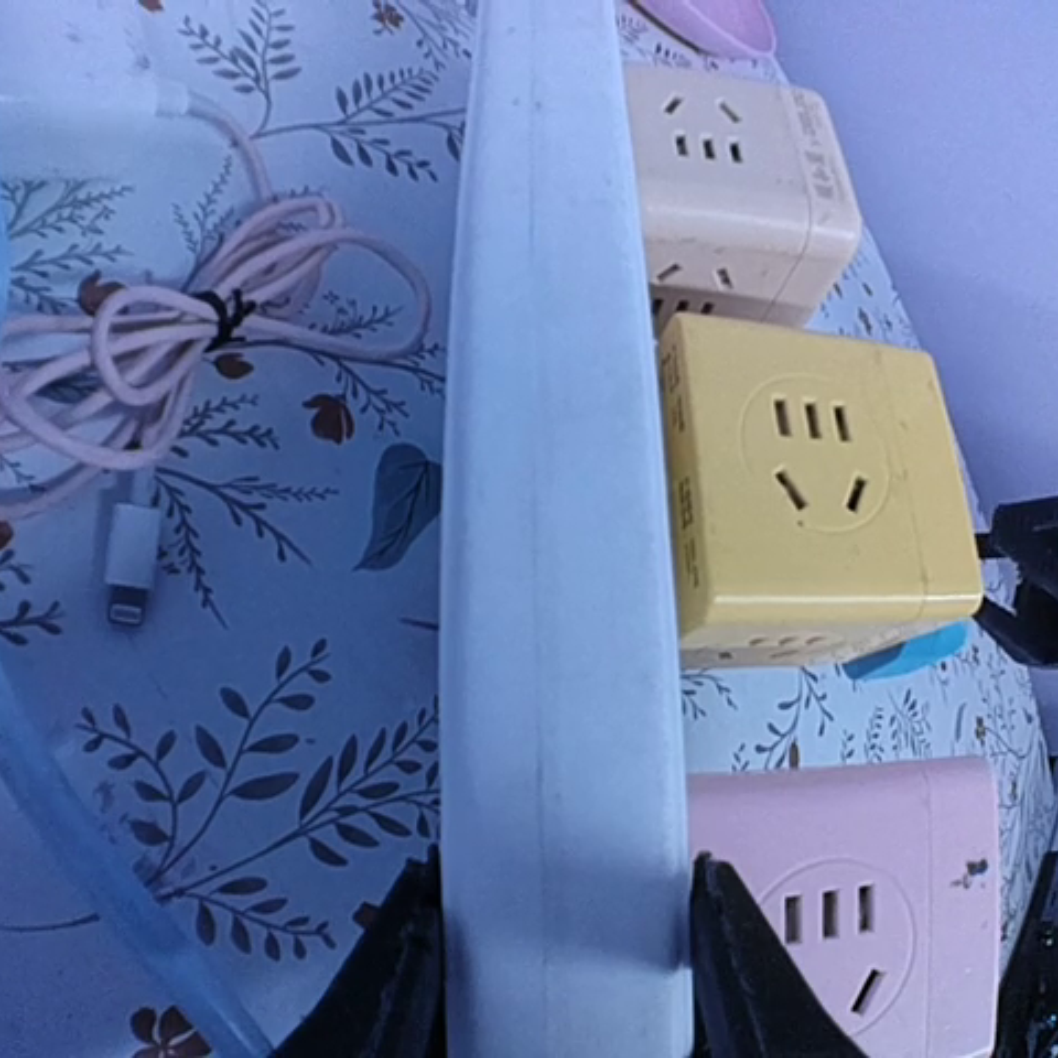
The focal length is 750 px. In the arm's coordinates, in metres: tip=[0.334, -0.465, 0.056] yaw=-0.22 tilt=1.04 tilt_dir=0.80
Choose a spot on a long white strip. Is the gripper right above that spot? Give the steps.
Long white strip: pixel (563, 732)
Going straight down, the gripper lands at: (571, 899)
Offset right in the picture ≈ -0.014 m
Offset up in the picture ≈ 0.022 m
Picture right, in the arm's axes = (cos(yaw), sin(yaw)) = (cos(-0.22), sin(-0.22)) = (0.976, -0.218)
Picture up, in the arm's axes = (-sin(yaw), cos(yaw)) = (0.218, 0.976)
Move = offset right * picture right + offset up * picture up = -0.014 * (0.976, -0.218) + 0.022 * (0.218, 0.976) = (-0.009, 0.025) m
Target = tip + move = (0.334, -0.465) + (-0.009, 0.025) = (0.325, -0.440) m
Distance to move = sqrt((-0.009)^2 + 0.025^2) = 0.027 m
Lined up (within 0.02 m)? 0.027 >= 0.02, so no
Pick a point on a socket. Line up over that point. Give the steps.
Socket: pixel (748, 214)
Going straight down, the gripper lands at: (571, 899)
Offset right in the picture ≈ 0.031 m
Offset up in the picture ≈ 0.127 m
Picture right, in the arm's axes = (cos(yaw), sin(yaw)) = (cos(-0.22), sin(-0.22)) = (0.976, -0.218)
Picture up, in the arm's axes = (-sin(yaw), cos(yaw)) = (0.218, 0.976)
Move = offset right * picture right + offset up * picture up = 0.031 * (0.976, -0.218) + 0.127 * (0.218, 0.976) = (0.058, 0.117) m
Target = tip + move = (0.334, -0.465) + (0.058, 0.117) = (0.392, -0.348) m
Distance to move = sqrt(0.058^2 + 0.117^2) = 0.131 m
Already lined up (within 0.02 m)? 0.131 >= 0.02, so no
